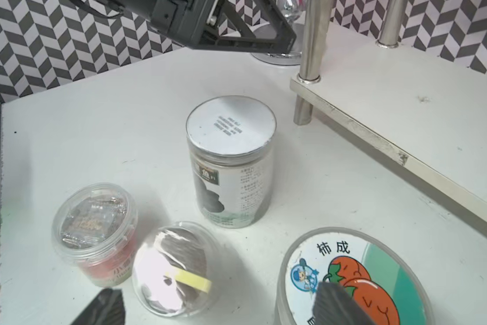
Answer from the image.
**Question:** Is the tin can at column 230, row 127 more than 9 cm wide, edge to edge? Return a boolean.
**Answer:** False

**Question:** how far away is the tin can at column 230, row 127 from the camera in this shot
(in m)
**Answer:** 0.260

